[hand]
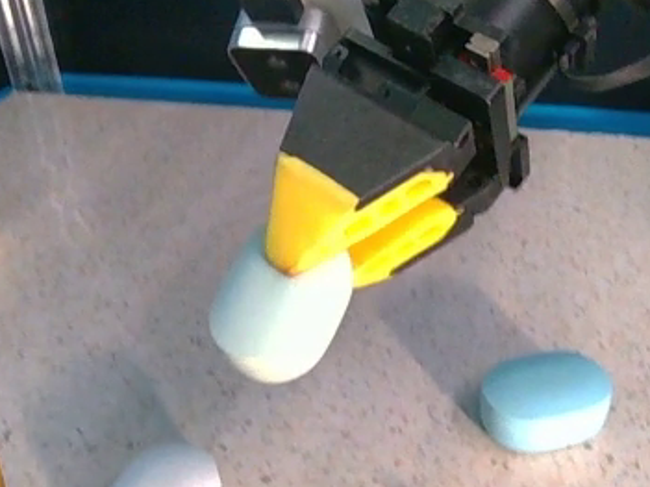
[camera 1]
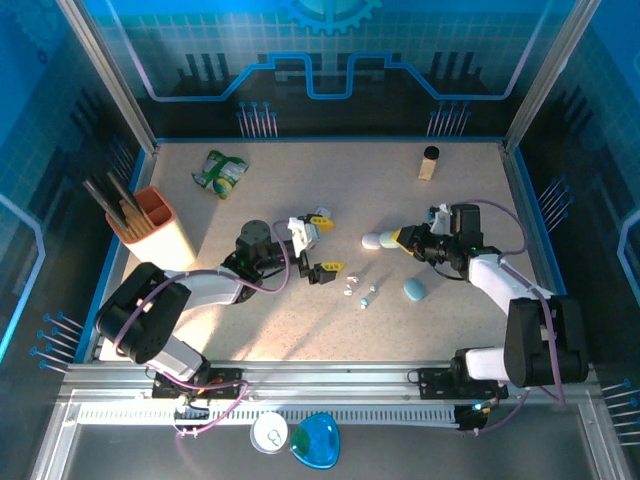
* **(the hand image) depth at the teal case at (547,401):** 31.6 cm
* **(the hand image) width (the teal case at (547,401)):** 4.2 cm
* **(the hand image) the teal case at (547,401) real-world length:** 6.1 cm
